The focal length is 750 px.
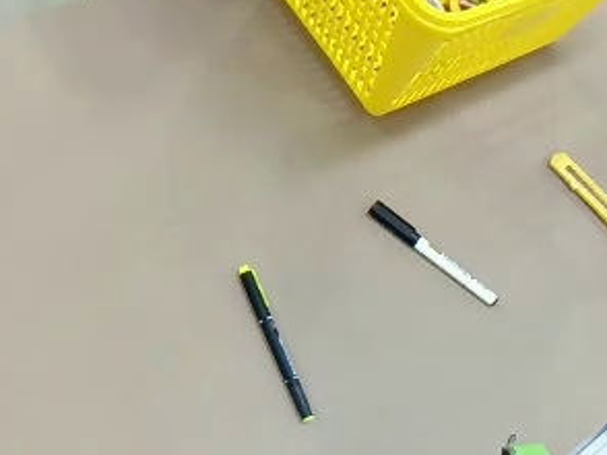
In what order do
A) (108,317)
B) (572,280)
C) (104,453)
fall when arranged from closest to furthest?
(104,453) < (108,317) < (572,280)

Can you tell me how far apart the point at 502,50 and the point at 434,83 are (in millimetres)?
80

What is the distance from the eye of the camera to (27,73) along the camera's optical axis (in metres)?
0.64

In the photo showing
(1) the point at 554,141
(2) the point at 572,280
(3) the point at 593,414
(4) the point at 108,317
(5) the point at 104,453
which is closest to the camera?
(5) the point at 104,453

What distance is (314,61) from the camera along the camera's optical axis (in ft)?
2.33

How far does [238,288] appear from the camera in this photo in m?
0.60

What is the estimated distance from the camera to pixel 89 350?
54.9 cm

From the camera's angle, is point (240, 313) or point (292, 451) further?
point (240, 313)

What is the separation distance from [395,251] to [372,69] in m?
0.16

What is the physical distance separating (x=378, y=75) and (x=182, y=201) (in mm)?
198

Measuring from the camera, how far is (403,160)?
68.6 centimetres

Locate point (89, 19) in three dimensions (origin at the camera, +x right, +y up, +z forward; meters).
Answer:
(-0.201, 0.200, 0.676)

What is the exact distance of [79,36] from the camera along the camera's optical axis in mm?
666

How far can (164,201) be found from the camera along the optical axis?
0.61 meters

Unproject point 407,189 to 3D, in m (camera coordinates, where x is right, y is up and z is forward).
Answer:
(0.095, 0.035, 0.674)

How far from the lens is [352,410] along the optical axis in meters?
0.58

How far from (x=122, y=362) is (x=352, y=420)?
0.18 metres

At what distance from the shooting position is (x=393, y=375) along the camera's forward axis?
0.60 metres

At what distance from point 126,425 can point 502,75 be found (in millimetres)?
512

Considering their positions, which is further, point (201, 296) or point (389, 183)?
point (389, 183)

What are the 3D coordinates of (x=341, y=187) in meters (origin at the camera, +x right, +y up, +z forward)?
(0.034, 0.035, 0.658)

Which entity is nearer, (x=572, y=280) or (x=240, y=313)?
(x=240, y=313)

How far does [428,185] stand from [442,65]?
11.3 cm
